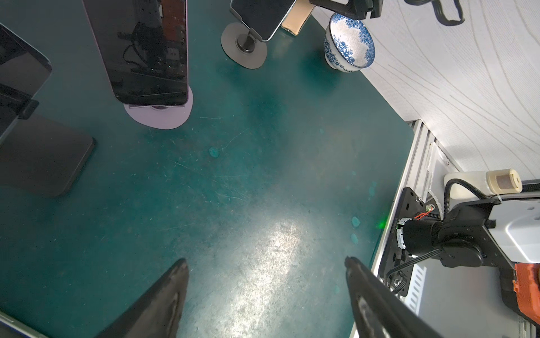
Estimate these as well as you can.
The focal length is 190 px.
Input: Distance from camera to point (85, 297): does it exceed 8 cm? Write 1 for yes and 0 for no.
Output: 1
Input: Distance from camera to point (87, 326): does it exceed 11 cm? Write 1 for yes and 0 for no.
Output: 1
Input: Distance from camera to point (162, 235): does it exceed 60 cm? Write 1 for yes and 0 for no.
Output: 0
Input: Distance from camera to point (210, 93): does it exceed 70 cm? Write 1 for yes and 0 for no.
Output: 0
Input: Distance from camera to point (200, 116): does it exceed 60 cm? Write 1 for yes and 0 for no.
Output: 0
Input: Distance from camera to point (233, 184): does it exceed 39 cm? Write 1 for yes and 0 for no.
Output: 0
